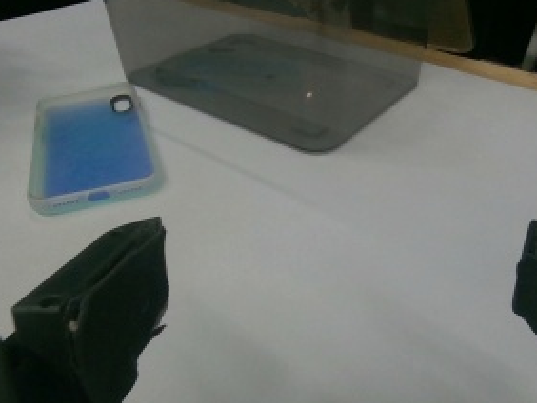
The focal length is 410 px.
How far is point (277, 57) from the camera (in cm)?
25.1
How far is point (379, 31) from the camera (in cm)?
27.4
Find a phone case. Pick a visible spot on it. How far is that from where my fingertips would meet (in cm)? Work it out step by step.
Where the fingertips would meet: at (330, 249), depth ≈ 11.2 cm
Phone case: at (92, 168), depth ≈ 27.0 cm
Ahead = object depth - fingertip depth = 27.0 - 11.2 = 15.8 cm
Right of the fingertips ≈ -14.3 cm
Down from the fingertips ≈ -4.2 cm
Straight-line distance = √(ahead² + right² + down²) = √(15.8² + (-14.3)² + (-4.2)²) = 21.7 cm
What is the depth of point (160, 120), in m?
0.318
